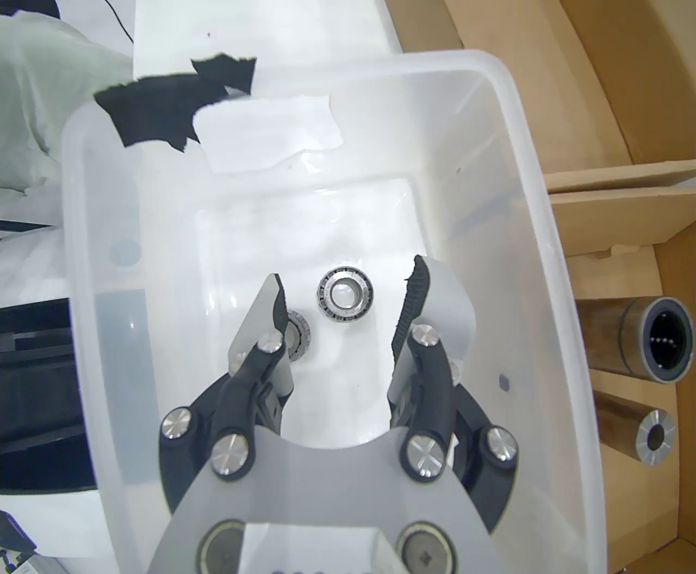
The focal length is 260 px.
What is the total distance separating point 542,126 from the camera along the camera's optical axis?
0.212 m

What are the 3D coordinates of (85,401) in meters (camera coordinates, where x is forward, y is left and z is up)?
(0.087, 0.091, -0.045)

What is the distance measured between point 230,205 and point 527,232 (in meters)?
0.188

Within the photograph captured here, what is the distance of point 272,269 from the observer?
0.628 ft

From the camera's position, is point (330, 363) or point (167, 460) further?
point (330, 363)

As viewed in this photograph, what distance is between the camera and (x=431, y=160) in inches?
6.98

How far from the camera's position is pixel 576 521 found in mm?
100

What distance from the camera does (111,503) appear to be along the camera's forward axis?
3.26 inches

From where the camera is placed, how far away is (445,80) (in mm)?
117

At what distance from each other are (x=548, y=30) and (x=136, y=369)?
1.546 feet

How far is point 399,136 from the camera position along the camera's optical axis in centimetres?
15.6

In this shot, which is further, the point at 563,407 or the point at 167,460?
the point at 563,407

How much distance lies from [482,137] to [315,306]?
0.470ft

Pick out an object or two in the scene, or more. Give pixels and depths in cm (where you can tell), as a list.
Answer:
- small steel bearing [345,295]: 18.7 cm
- clear plastic bin [516,179]

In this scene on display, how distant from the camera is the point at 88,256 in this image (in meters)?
0.096

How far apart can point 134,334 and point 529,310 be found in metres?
0.245

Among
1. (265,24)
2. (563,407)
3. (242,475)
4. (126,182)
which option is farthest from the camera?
(265,24)

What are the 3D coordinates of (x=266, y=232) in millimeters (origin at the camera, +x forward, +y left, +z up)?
(194, 55, 33)
